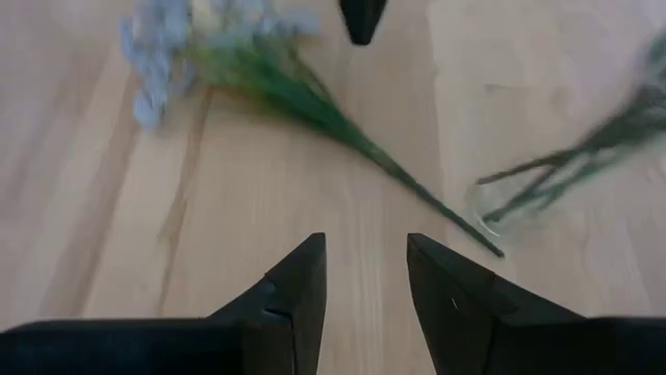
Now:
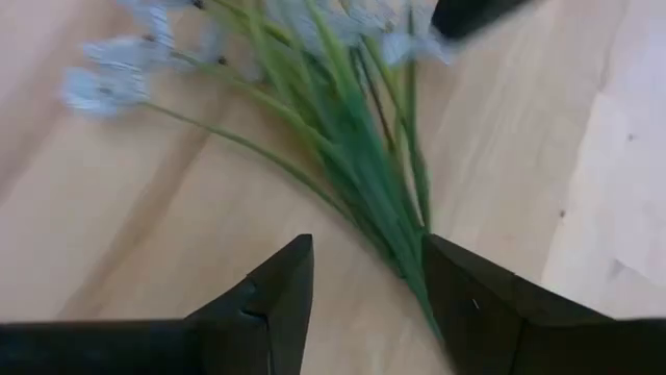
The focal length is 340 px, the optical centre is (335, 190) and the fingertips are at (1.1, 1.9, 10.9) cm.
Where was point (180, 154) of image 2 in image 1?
[191, 151]
